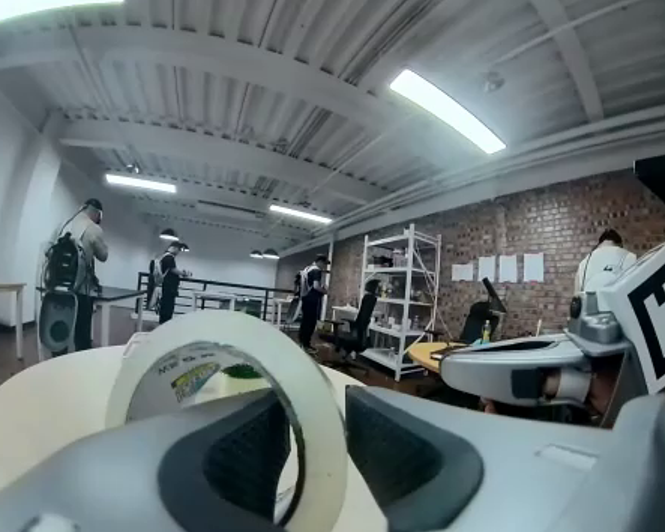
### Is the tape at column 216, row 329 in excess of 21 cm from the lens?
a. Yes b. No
b

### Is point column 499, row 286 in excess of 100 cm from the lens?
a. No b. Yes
b

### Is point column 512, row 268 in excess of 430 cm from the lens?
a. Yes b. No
b

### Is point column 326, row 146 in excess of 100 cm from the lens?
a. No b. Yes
b

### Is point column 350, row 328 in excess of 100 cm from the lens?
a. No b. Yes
b

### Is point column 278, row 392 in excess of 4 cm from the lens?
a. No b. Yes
b

